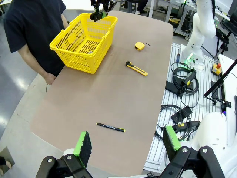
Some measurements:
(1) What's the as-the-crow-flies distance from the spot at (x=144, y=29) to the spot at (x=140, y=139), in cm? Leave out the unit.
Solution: 79.9
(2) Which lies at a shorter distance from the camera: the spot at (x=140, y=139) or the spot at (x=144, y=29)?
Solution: spot at (x=140, y=139)
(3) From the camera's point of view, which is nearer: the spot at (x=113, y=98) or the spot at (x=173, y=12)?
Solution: spot at (x=113, y=98)
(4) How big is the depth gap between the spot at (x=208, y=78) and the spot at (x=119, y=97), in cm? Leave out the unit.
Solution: 25.0
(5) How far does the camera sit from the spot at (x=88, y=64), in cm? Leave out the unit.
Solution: 63.6
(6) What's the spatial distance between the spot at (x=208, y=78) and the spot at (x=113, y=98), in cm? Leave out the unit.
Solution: 81.0
